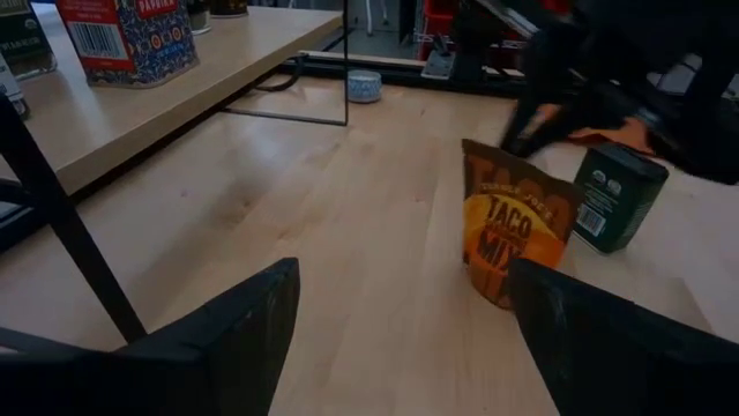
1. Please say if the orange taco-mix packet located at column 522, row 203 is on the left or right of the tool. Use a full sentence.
The lateral correction needed for the orange taco-mix packet located at column 522, row 203 is to the right.
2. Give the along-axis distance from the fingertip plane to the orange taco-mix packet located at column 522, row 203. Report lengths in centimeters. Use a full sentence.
Projected onto the approach axis, the distance from the fingertips to the orange taco-mix packet located at column 522, row 203 comes to 12.0 centimeters.
